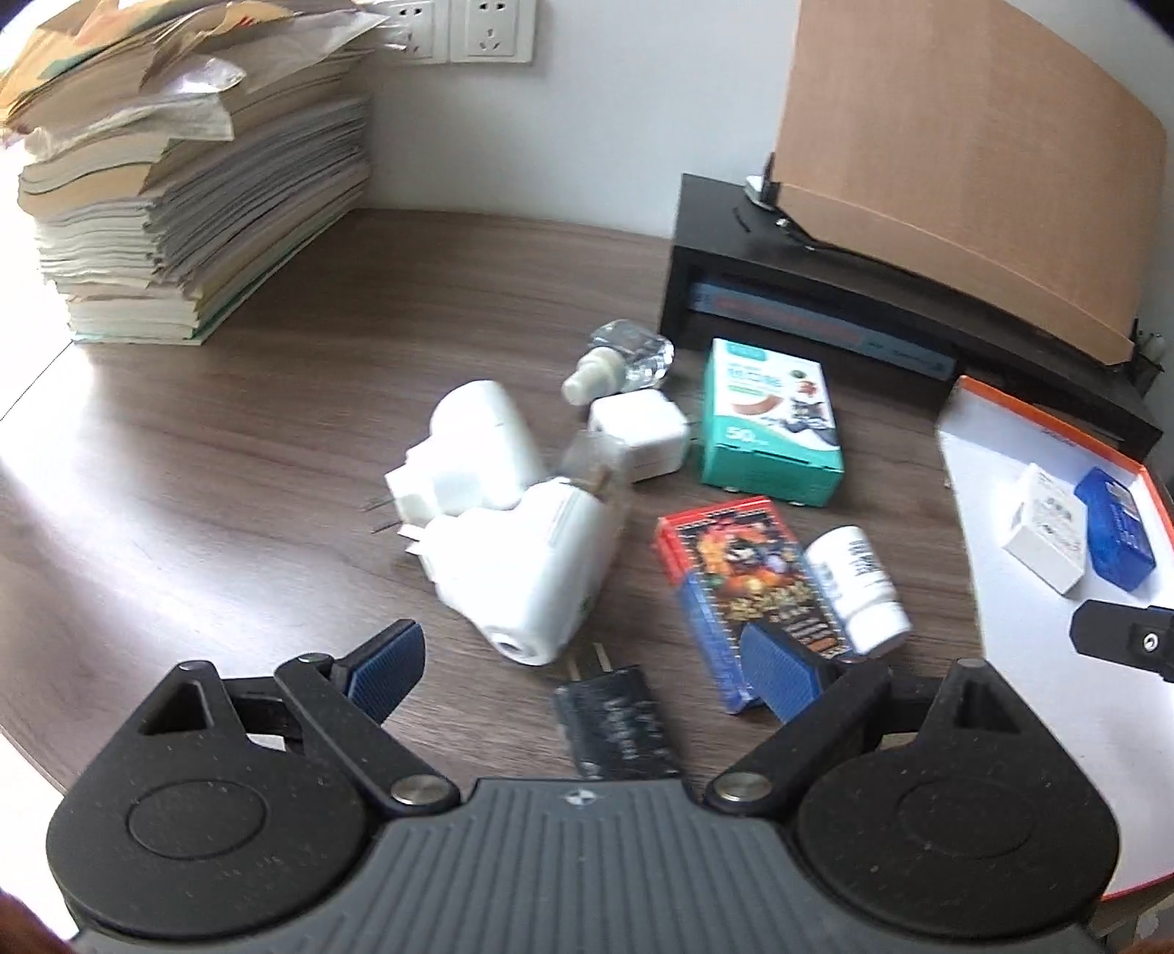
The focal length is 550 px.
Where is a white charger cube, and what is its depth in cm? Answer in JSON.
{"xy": [646, 422], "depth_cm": 27.1}
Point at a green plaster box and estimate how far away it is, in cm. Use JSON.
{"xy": [768, 428], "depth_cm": 27.4}
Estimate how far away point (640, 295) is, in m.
0.416
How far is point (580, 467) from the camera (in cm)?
22.5
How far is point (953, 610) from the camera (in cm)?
24.3
